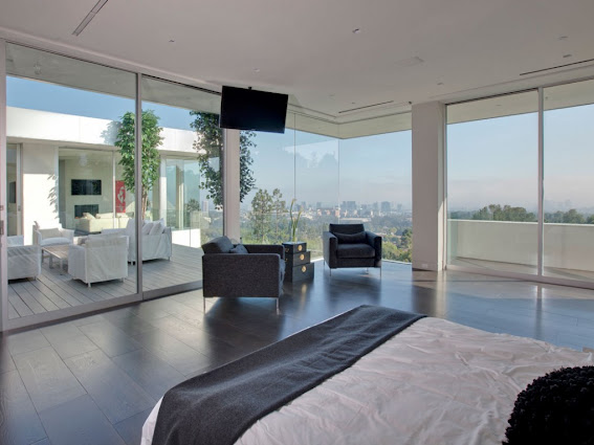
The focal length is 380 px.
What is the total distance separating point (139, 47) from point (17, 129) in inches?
63.6

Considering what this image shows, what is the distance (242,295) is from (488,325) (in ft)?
9.24

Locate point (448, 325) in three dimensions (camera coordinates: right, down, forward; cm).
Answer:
(90, 61, 223)

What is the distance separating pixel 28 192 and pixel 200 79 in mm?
2749

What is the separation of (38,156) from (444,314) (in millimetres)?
5027

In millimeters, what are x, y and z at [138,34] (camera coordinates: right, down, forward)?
(-1681, -2003, 3980)

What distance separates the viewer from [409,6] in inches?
138

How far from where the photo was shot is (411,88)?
6.18m

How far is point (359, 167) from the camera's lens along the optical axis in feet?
29.0

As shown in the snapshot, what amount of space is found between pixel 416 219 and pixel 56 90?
20.4 ft

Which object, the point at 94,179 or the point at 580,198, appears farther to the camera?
the point at 580,198

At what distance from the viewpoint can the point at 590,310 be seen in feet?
15.1

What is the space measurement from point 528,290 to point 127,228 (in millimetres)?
5826

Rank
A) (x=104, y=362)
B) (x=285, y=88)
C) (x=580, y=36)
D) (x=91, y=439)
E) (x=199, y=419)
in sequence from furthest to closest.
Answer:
(x=285, y=88) > (x=580, y=36) > (x=104, y=362) > (x=91, y=439) > (x=199, y=419)

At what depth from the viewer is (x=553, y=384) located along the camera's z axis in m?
1.08

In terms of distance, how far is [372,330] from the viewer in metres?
2.15

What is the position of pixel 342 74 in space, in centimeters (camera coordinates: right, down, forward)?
(65, -212, 541)

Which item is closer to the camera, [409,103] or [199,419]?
[199,419]

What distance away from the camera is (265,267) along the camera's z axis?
4.66m

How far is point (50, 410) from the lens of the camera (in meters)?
2.43

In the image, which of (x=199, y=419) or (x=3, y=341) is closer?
(x=199, y=419)

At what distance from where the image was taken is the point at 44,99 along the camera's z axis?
430 cm

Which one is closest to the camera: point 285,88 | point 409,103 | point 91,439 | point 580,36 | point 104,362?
point 91,439
